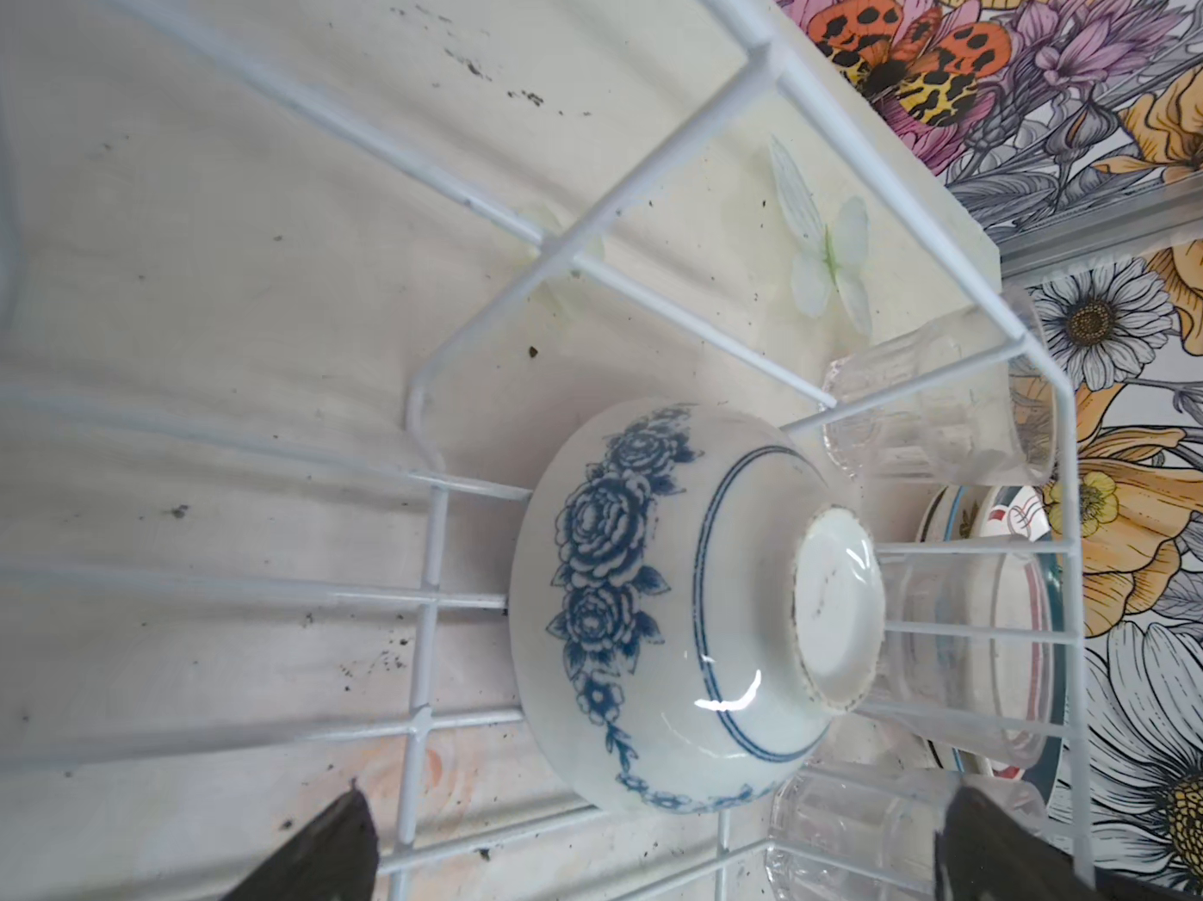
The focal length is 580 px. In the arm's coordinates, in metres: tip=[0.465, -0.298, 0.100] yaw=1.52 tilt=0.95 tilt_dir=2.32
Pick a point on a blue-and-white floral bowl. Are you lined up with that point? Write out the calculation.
Blue-and-white floral bowl: pixel (697, 593)
Going straight down, the gripper lands at: (435, 741)
Gap right in the picture ~ 0.021 m
Gap up in the picture ~ 0.036 m
Picture right, in the arm's axes = (cos(yaw), sin(yaw)) = (cos(1.52), sin(1.52)) = (0.051, 0.999)
Picture up, in the arm's axes = (-sin(yaw), cos(yaw)) = (-0.999, 0.051)
Move = gap right * picture right + gap up * picture up = 0.021 * (0.051, 0.999) + 0.036 * (-0.999, 0.051) = (-0.035, 0.023) m
Goal = tip + move = (0.465, -0.298) + (-0.035, 0.023) = (0.430, -0.275) m
Distance to move = sqrt((-0.035)**2 + 0.023**2) = 0.042 m
Lined up (within 0.02 m)? 0.042 >= 0.02, so no
